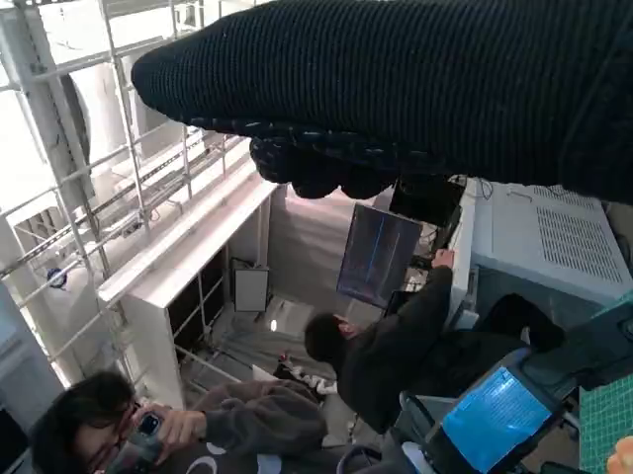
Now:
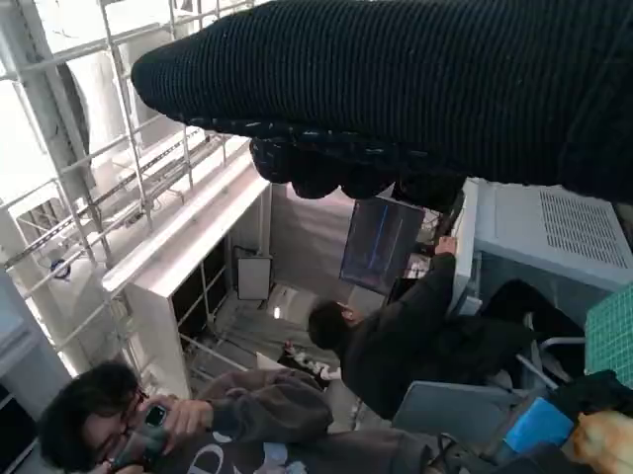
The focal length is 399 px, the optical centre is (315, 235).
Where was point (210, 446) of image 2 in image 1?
[203, 458]
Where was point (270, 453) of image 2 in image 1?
[264, 465]
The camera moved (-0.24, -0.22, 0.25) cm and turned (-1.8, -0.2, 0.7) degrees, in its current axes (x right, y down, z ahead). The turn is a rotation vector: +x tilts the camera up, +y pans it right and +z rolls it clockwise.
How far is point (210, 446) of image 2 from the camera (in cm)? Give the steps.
Match in image 1: (203, 458)
Lens distortion: small
Corrected for the turn = (203, 458) rotated by (1.8, 0.2, -0.7) degrees = (209, 443)
Shift in y = 443 − 446 = -3 px, too small to triangulate
Estimated depth ≈ 65.3 cm
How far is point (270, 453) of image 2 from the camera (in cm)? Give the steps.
Match in image 1: (264, 465)
Lens distortion: small
Corrected for the turn = (264, 465) rotated by (1.8, 0.2, -0.7) degrees = (269, 449)
Shift in y = 449 − 453 = -4 px, too small to triangulate
Estimated depth ≈ 70.8 cm
